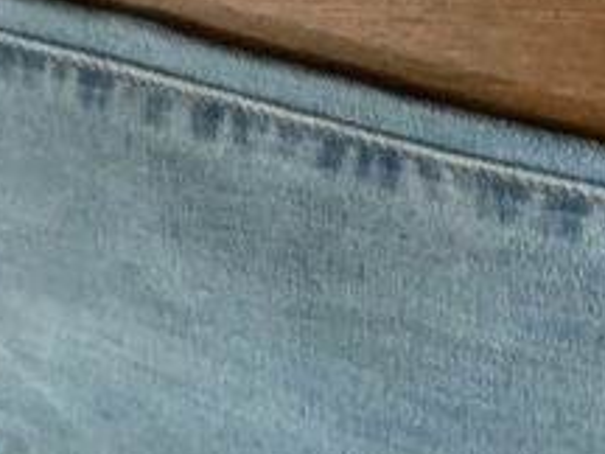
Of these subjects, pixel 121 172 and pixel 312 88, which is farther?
pixel 121 172

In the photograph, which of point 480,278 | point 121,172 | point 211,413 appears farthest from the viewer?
point 211,413

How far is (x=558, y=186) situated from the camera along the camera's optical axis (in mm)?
167

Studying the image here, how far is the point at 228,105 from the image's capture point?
0.188m

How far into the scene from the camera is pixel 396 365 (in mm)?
205

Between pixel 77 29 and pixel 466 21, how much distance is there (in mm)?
86

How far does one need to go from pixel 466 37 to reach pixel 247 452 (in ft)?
0.427

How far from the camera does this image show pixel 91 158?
0.211m

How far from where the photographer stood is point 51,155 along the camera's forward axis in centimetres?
21.6

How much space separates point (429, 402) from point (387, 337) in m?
0.018

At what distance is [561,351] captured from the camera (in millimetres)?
186

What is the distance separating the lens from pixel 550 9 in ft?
0.497

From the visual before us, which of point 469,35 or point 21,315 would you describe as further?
point 21,315

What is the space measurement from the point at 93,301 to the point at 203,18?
8.8cm

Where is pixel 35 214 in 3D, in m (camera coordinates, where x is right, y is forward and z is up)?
(-0.067, 0.229, 0.004)

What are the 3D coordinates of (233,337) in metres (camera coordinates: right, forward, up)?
(-0.016, 0.222, -0.026)

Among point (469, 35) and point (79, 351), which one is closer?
point (469, 35)

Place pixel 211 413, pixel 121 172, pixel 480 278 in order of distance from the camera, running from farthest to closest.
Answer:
pixel 211 413 > pixel 121 172 > pixel 480 278

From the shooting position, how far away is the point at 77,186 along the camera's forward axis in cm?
21.8

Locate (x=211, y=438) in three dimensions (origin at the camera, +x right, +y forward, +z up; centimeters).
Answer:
(-2.4, 24.6, -5.5)

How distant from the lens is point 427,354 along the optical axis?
0.200m

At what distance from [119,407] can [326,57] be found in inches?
5.01

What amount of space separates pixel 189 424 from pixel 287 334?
4.9cm
